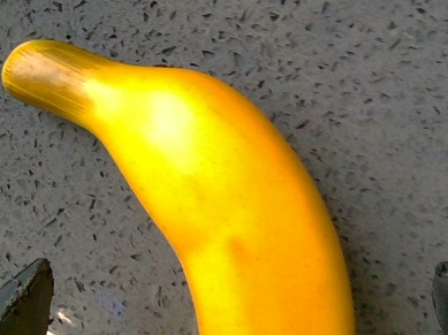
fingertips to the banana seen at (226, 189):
2.2 centimetres
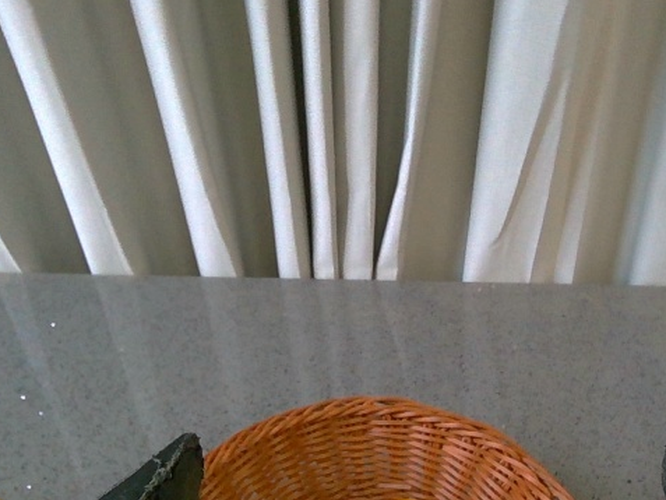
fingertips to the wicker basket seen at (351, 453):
27.1 centimetres
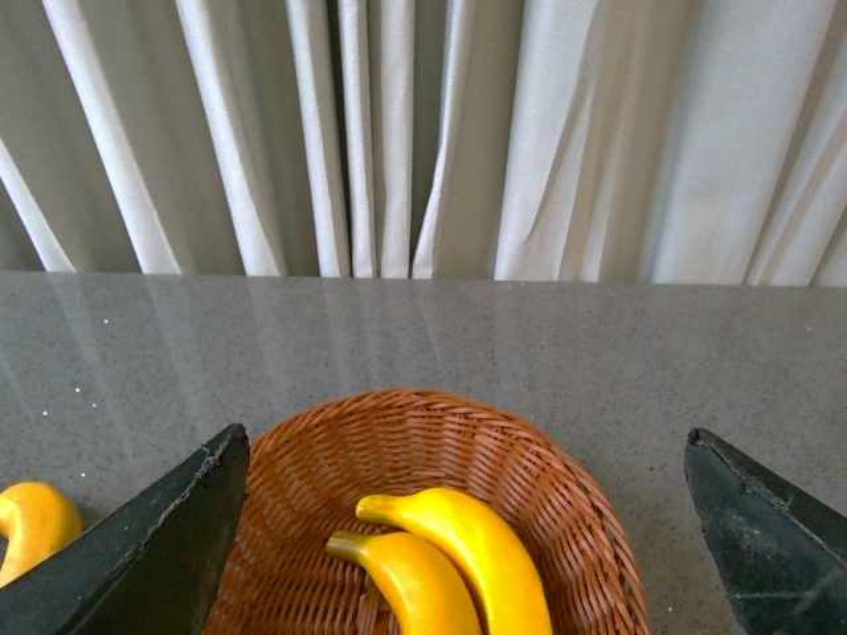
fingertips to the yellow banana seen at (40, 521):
33.6 centimetres
